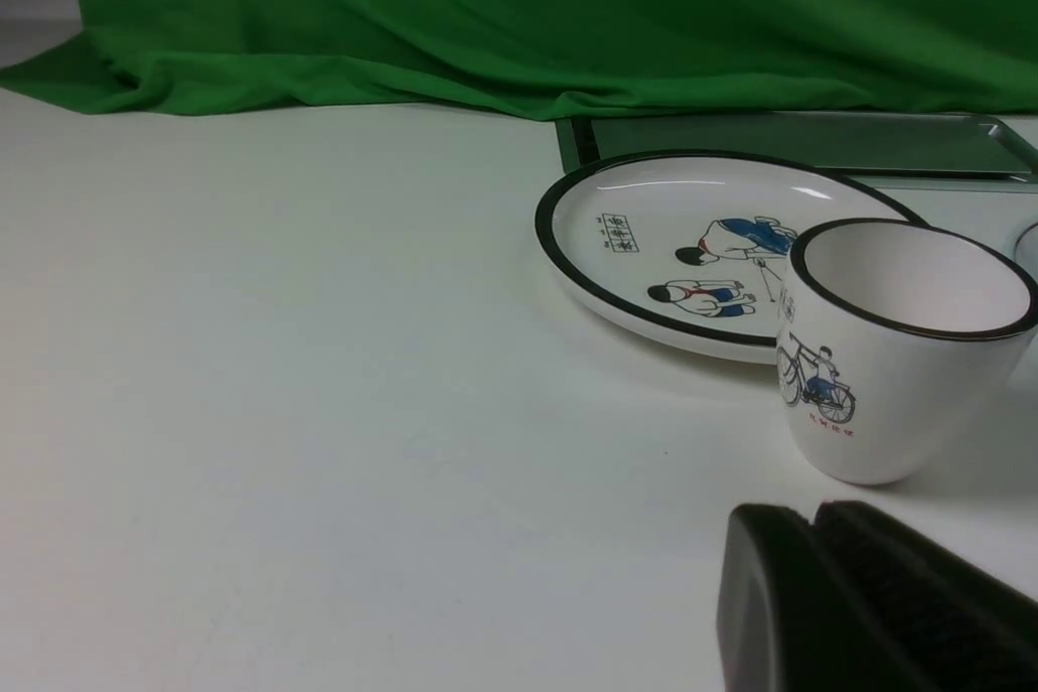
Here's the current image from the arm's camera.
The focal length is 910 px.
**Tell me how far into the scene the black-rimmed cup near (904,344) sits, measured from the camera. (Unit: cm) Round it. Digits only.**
27

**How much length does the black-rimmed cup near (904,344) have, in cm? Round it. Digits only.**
9

